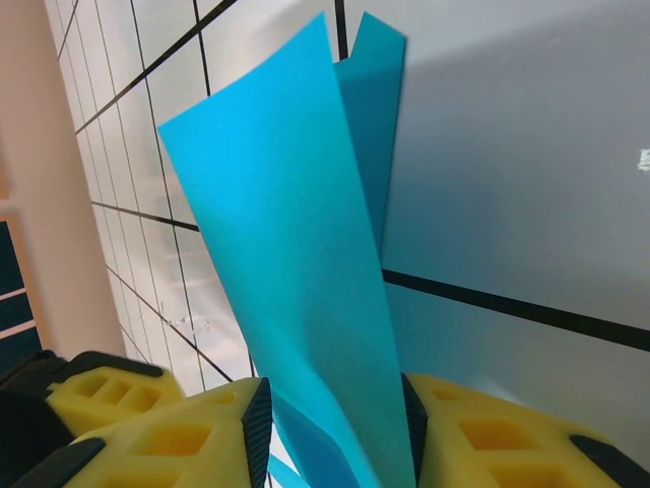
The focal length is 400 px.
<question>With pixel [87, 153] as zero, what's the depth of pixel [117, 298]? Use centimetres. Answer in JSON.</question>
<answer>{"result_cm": 8.0}</answer>
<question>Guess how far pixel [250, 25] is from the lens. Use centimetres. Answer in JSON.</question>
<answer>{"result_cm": 15.0}</answer>
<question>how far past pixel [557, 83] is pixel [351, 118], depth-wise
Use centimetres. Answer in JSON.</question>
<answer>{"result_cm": 4.3}</answer>
